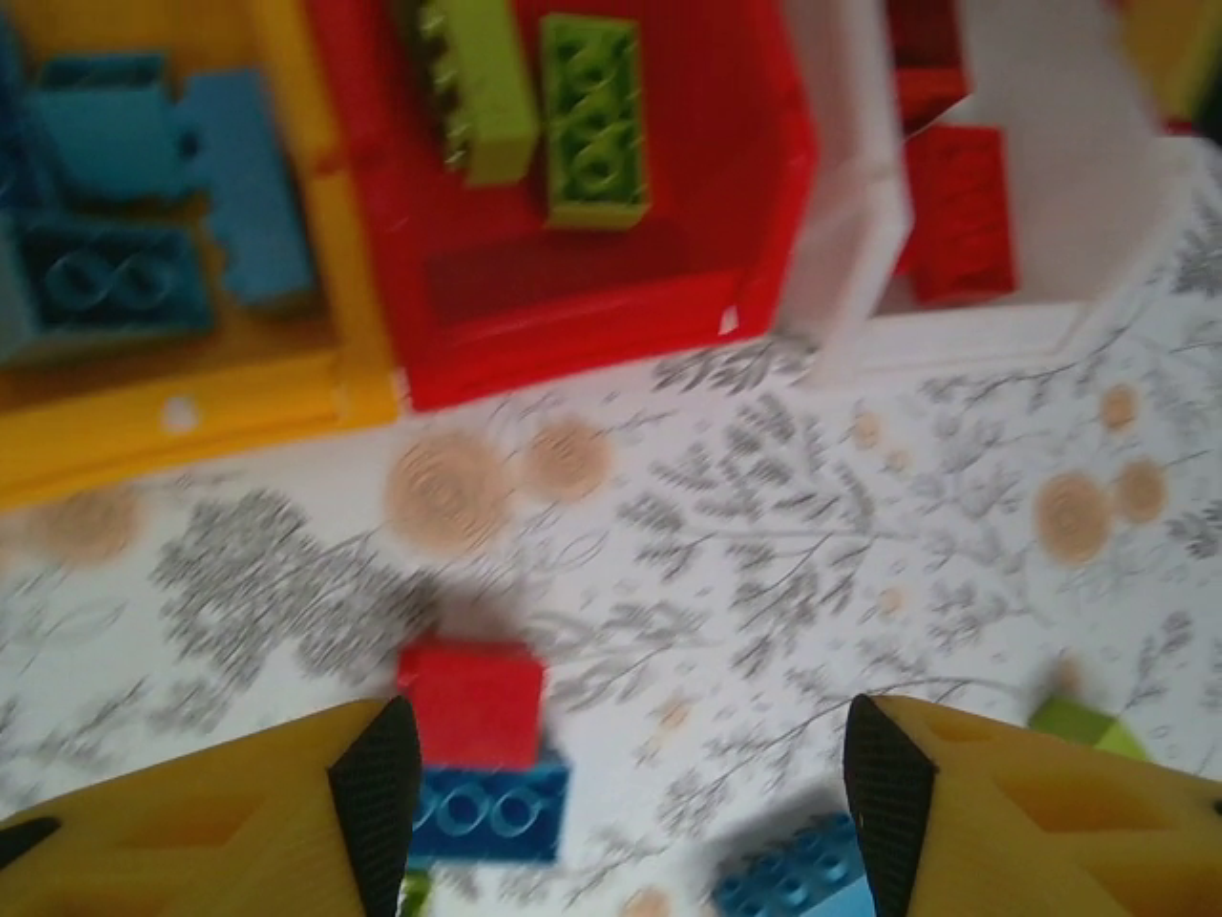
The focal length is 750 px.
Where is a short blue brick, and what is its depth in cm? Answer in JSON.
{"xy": [100, 106], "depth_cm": 19.2}
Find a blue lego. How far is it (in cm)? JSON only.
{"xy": [239, 163], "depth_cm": 20.2}
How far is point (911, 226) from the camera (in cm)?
28.7
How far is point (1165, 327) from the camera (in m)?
0.34
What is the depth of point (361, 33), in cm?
17.1
